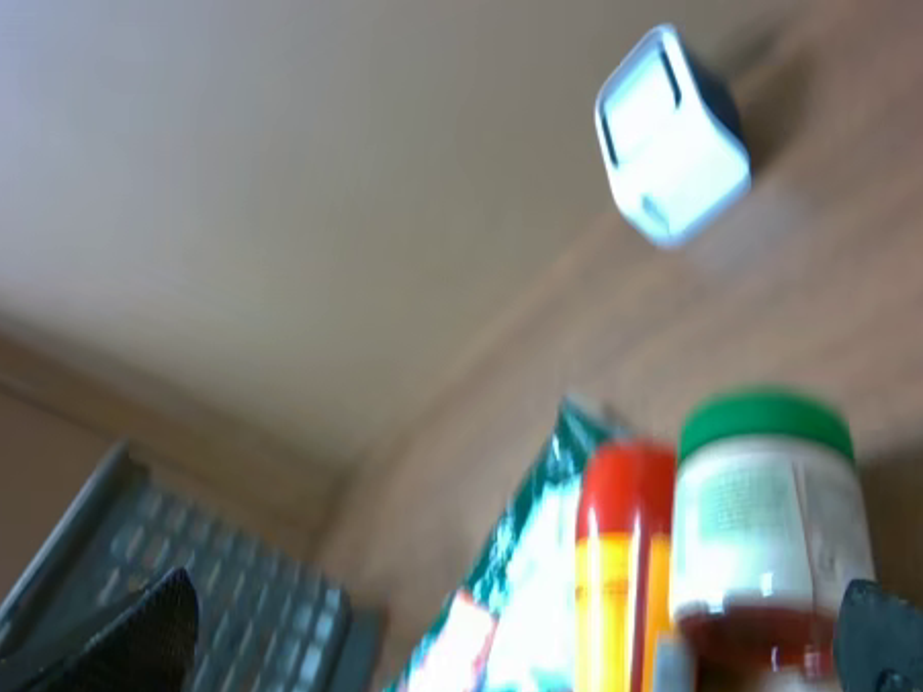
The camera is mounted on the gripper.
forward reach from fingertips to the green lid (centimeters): 13.8
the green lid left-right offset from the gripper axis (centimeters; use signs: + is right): 8.8
